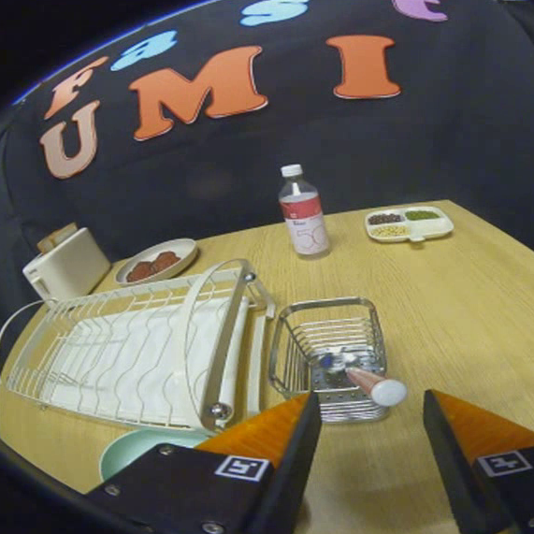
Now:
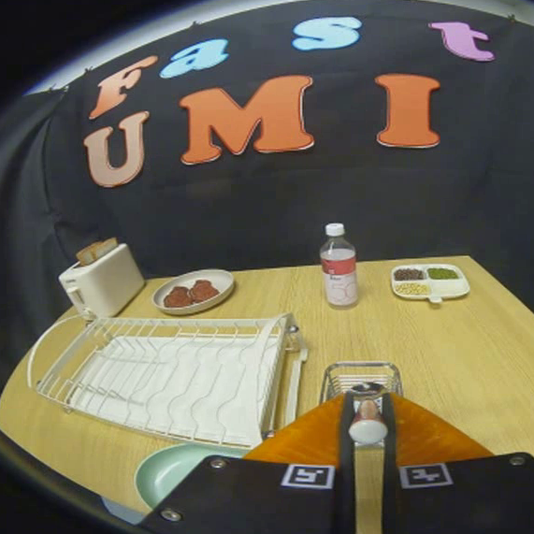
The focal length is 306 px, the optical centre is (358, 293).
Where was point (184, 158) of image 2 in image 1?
[136, 135]
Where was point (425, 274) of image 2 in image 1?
[403, 217]
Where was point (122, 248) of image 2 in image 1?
[82, 232]
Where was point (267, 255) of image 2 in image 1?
[233, 222]
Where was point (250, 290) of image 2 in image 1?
[214, 254]
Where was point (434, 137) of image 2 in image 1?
[394, 88]
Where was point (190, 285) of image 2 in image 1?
[153, 259]
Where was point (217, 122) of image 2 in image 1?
[167, 97]
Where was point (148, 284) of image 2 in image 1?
[113, 266]
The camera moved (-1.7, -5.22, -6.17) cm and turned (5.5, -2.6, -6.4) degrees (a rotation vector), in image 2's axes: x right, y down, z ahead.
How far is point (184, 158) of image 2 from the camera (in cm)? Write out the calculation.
Match in image 1: (136, 135)
Lens distortion: too large to triangulate
Depth by eye ≈ 64.3 cm
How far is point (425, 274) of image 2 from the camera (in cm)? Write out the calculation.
Match in image 1: (403, 217)
Lens distortion: too large to triangulate
Depth by eye ≈ 64.6 cm
